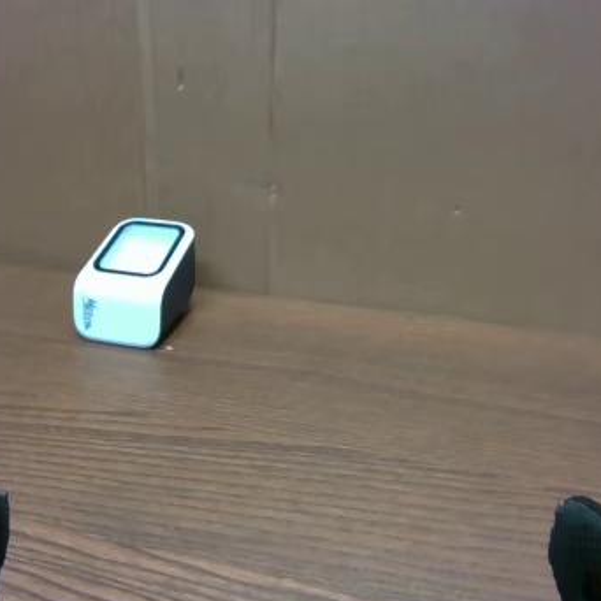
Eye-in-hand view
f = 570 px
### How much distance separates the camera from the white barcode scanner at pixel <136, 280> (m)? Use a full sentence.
The camera sees the white barcode scanner at pixel <136, 280> at a depth of 0.522 meters.

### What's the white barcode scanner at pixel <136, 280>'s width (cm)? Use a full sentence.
To fit around the white barcode scanner at pixel <136, 280>, the fingers should spread 11.4 centimeters.

